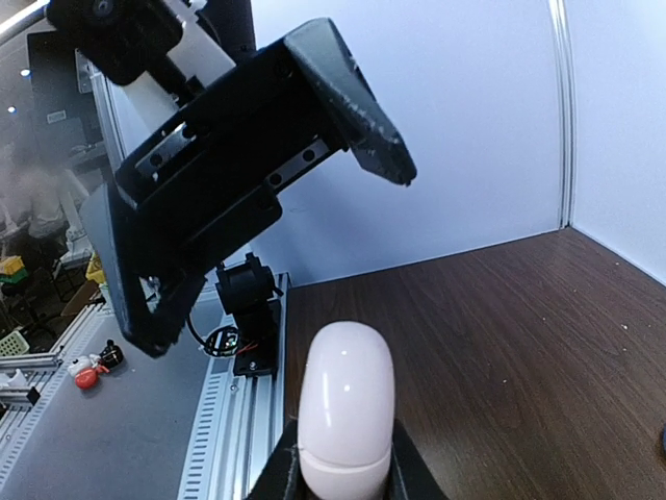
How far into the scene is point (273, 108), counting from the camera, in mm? 142 millimeters
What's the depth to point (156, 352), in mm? 91 millimeters
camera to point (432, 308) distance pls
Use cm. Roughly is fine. 58 centimeters
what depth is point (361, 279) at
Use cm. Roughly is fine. 71 centimeters
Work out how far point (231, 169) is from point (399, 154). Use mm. 92 millimeters
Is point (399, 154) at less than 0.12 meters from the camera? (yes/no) yes
